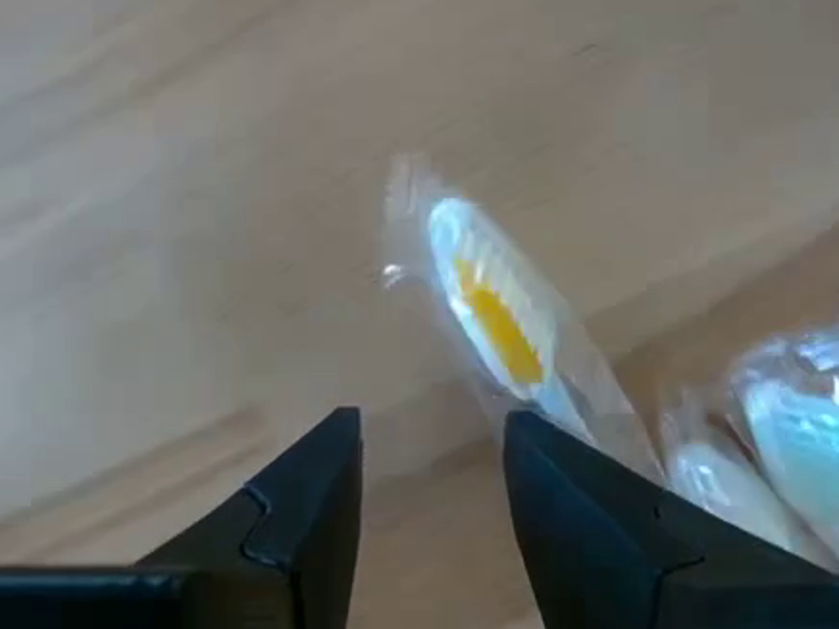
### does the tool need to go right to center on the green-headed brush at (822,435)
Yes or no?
yes

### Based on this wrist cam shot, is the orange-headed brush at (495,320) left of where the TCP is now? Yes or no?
no

